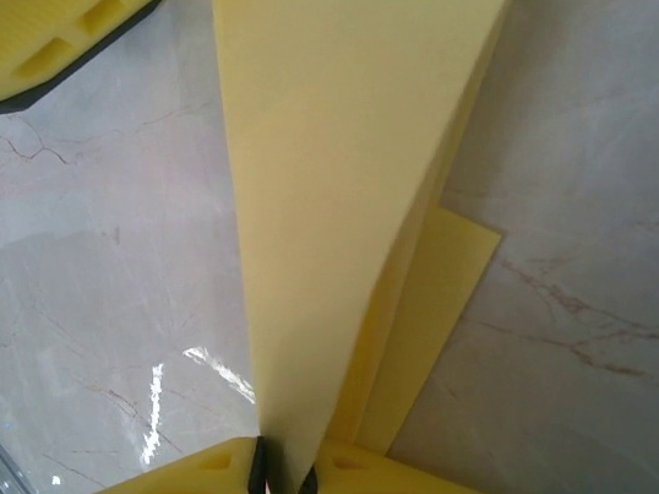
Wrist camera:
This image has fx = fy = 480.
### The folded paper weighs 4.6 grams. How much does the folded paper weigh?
4.6 grams

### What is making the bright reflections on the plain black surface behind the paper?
The surface is grey with reddish-brown veins rather than plain black, and the light source making the reflections is out of view.

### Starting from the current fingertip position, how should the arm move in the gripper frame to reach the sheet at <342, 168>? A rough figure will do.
1 cm right, 6 cm up and 1 cm forward

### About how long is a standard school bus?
A full-size school bus is usually about 11 to 12 metres long.

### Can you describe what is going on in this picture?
Folded yellow paper reaches down to the tips of two yellow gripper fingers at the bottom of the view. Behind it is a shiny grey surface with reddish-brown veins, like marble. Part of another yellow object with a dark edge shows in the top left corner.

